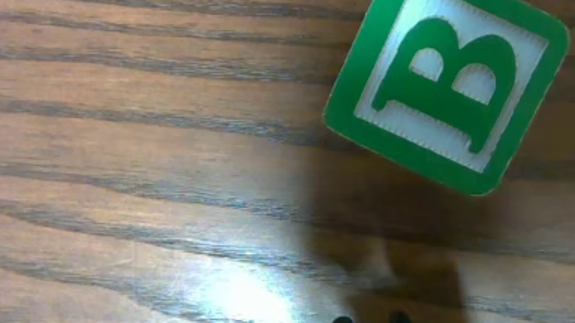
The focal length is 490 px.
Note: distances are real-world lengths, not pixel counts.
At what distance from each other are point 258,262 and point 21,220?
59mm

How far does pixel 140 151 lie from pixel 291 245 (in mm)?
41

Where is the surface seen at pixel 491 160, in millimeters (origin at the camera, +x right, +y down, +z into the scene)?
(32, 0, 73)

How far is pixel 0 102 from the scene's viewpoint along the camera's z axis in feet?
0.406

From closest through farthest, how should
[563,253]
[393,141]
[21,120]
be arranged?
[393,141]
[563,253]
[21,120]

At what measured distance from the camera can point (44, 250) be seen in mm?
126

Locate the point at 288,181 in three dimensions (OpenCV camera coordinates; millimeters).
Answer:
(1, 5, 112)

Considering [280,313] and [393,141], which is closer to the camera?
[393,141]

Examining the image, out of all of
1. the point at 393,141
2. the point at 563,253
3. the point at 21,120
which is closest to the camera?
the point at 393,141

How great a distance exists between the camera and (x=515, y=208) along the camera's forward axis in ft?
0.333

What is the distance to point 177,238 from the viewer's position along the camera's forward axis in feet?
0.390

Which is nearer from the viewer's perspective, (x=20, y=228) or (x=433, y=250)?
(x=433, y=250)

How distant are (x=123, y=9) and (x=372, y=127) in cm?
6.9

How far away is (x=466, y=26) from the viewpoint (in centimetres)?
7.2

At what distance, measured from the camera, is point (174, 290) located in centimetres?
12.1

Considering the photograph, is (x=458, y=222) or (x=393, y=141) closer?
(x=393, y=141)

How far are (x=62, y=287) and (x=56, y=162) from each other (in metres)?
0.031

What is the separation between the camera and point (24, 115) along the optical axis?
0.123 metres

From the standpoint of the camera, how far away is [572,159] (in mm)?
98

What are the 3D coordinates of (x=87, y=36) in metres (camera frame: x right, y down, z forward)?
(-0.044, -0.028, 0.117)

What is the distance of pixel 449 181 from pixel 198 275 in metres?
0.069

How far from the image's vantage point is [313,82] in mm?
108
